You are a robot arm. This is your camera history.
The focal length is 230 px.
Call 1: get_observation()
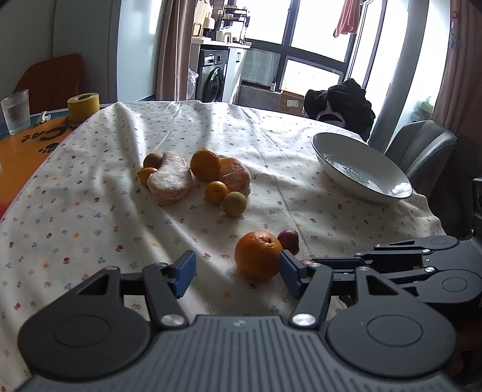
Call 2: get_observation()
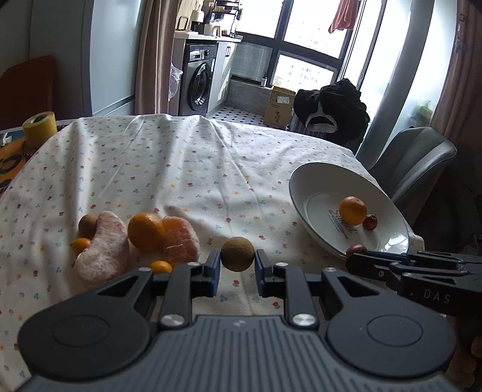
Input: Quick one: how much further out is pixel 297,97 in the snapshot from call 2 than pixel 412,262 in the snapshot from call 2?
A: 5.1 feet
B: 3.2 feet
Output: B
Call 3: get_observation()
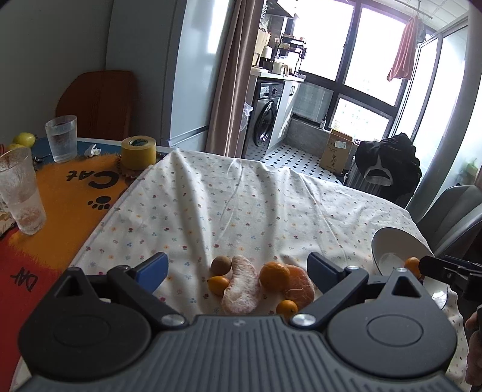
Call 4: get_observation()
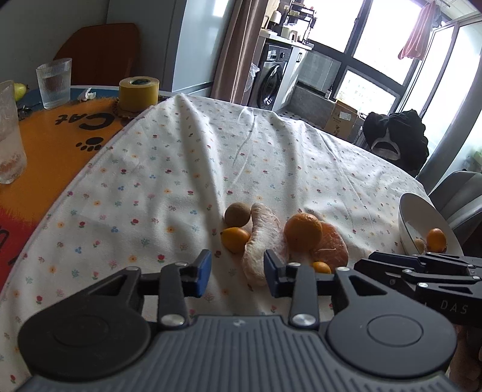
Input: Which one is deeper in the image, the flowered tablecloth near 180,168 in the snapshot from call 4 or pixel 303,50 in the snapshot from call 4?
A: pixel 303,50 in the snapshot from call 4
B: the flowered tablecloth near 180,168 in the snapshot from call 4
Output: A
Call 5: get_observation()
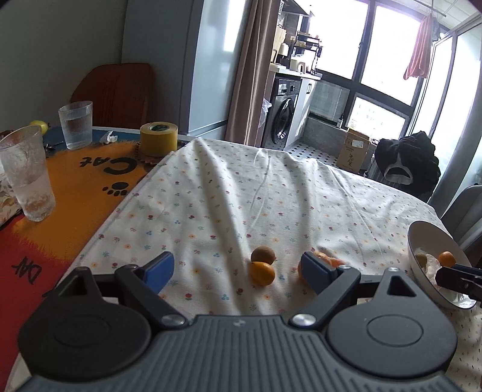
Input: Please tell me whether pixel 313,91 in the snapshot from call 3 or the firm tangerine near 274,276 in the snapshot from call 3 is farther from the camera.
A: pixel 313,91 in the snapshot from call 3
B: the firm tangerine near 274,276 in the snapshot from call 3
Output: A
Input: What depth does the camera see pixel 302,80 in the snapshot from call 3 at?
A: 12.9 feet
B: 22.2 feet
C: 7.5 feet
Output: C
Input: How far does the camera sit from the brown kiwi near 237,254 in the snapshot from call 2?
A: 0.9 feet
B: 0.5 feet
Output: B
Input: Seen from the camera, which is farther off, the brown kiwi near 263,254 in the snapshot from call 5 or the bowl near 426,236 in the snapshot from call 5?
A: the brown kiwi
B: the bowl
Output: B
